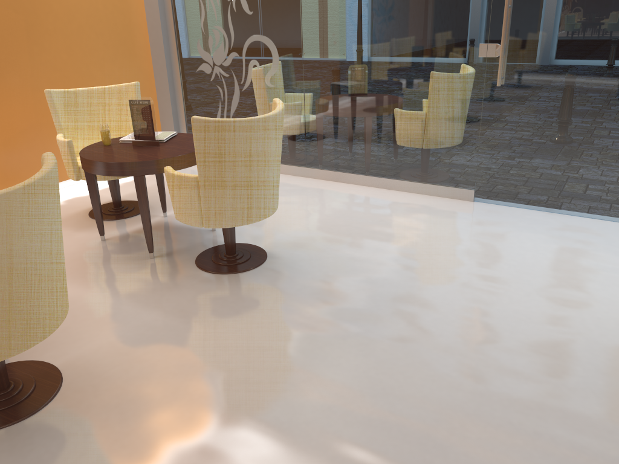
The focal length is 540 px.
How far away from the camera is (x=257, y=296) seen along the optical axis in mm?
3092

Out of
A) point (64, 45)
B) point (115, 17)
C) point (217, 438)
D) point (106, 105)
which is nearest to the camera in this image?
point (217, 438)

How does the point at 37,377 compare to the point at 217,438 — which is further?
the point at 37,377

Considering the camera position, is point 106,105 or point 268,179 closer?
point 268,179

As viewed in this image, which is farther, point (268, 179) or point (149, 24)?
point (149, 24)

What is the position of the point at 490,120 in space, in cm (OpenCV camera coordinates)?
(141, -87, 419)

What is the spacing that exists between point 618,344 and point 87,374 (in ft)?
8.20

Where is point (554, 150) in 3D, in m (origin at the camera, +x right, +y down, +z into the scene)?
(1.84, -0.61, 4.02)

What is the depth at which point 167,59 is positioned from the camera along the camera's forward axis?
222 inches

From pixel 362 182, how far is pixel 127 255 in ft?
7.39

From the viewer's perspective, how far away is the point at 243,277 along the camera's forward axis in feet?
10.9

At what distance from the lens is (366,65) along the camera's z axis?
4.57 meters

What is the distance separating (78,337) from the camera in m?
2.76

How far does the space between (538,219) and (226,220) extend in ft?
7.90

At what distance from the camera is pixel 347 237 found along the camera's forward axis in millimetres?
3853

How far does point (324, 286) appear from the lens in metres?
3.18

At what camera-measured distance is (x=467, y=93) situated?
4.21 metres

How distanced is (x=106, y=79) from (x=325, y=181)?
7.82ft

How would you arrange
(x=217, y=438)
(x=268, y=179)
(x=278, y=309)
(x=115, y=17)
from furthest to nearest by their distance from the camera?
(x=115, y=17) > (x=268, y=179) > (x=278, y=309) > (x=217, y=438)

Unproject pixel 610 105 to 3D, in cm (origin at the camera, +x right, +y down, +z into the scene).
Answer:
(210, -88, 373)

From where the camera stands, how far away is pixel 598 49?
12.0 ft

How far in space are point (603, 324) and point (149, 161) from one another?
108 inches

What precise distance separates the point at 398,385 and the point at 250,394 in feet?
2.11
